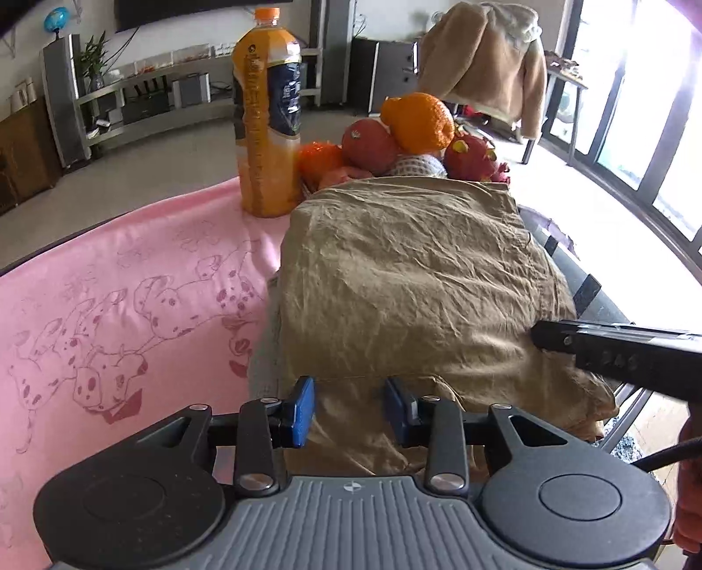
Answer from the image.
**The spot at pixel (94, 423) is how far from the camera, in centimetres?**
Looks like 21.7cm.

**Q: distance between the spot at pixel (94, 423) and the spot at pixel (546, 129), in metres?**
Around 2.962m.

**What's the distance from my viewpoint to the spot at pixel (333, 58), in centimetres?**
That's 169.2cm.

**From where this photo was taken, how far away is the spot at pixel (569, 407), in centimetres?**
I'd say 15.4cm.

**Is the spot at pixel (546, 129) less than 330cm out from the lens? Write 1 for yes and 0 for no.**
1

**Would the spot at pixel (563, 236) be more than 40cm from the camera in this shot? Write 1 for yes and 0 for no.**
1

